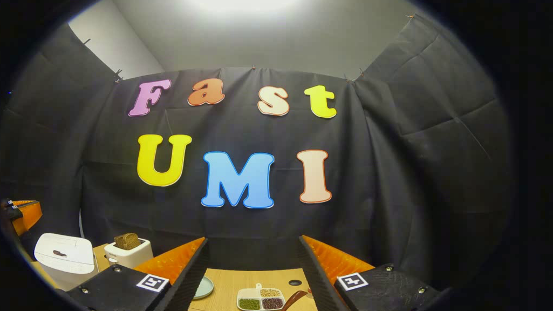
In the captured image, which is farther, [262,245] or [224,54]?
[224,54]

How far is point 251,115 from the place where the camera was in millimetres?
940

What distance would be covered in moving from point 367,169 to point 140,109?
1.372 metres

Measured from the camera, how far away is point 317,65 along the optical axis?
6.333 feet

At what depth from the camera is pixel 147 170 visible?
2.367 ft

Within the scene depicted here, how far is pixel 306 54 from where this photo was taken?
179.1cm

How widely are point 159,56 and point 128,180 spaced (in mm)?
2289

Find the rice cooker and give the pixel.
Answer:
(65, 255)

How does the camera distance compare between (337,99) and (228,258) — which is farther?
(337,99)

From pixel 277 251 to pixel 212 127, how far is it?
0.807 meters

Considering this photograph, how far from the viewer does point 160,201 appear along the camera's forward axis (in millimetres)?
697

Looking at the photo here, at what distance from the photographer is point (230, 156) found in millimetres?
845

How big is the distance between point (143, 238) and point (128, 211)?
0.185 meters

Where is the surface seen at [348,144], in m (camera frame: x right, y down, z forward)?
(0.417, -0.072, 0.935)

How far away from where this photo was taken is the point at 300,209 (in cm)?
82.0

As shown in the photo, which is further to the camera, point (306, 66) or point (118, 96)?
point (306, 66)

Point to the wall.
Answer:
[418,157]

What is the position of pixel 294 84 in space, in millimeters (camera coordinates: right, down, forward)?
(137, -543, 1082)

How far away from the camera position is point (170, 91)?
889 millimetres
